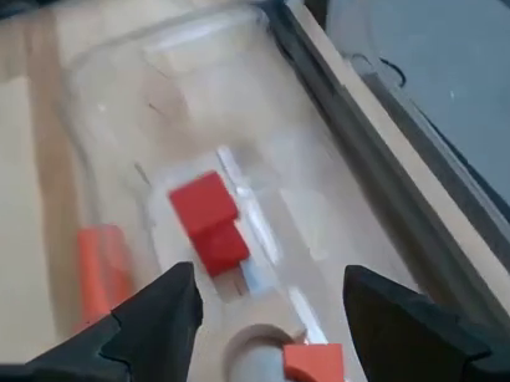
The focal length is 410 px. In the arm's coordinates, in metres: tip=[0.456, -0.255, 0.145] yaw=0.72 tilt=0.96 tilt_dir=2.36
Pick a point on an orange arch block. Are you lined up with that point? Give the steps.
Orange arch block: at (320, 373)
Spot straight below the gripper: (278, 368)
Gap right in the image: about 0.018 m
Gap up in the image: about -0.005 m
Image right, in the arm's axes = (cos(yaw), sin(yaw)) = (cos(0.72), sin(0.72)) = (0.752, 0.659)
Image up, in the arm's axes = (-sin(yaw), cos(yaw)) = (-0.659, 0.752)
Move = gap right * image right + gap up * image up = 0.018 * (0.752, 0.659) + (-0.005) * (-0.659, 0.752) = (0.017, 0.008) m
Target = tip + move = (0.456, -0.255) + (0.017, 0.008) = (0.473, -0.247) m
Distance to move = sqrt(0.017^2 + 0.008^2) = 0.019 m
Lined up (within 0.02 m)? 0.019 < 0.02, so yes
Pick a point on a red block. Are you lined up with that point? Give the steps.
Red block: at (209, 222)
Spot straight below the gripper: (278, 368)
Gap right in the image: about -0.032 m
Gap up in the image: about 0.065 m
Image right, in the arm's axes = (cos(yaw), sin(yaw)) = (cos(0.72), sin(0.72)) = (0.752, 0.659)
Image up, in the arm's axes = (-sin(yaw), cos(yaw)) = (-0.659, 0.752)
Move = gap right * image right + gap up * image up = -0.032 * (0.752, 0.659) + 0.065 * (-0.659, 0.752) = (-0.067, 0.028) m
Target = tip + move = (0.456, -0.255) + (-0.067, 0.028) = (0.389, -0.227) m
Distance to move = sqrt((-0.067)^2 + 0.028^2) = 0.073 m
Lined up (within 0.02 m)? 0.073 >= 0.02, so no
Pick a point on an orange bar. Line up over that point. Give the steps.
Orange bar: at (101, 271)
Spot straight below the gripper: (278, 368)
Gap right in the image: about -0.103 m
Gap up in the image: about 0.058 m
Image right, in the arm's axes = (cos(yaw), sin(yaw)) = (cos(0.72), sin(0.72)) = (0.752, 0.659)
Image up, in the arm's axes = (-sin(yaw), cos(yaw)) = (-0.659, 0.752)
Move = gap right * image right + gap up * image up = -0.103 * (0.752, 0.659) + 0.058 * (-0.659, 0.752) = (-0.116, -0.024) m
Target = tip + move = (0.456, -0.255) + (-0.116, -0.024) = (0.340, -0.279) m
Distance to move = sqrt((-0.116)^2 + (-0.024)^2) = 0.118 m
Lined up before the move (within 0.02 m)? 0.118 >= 0.02, so no
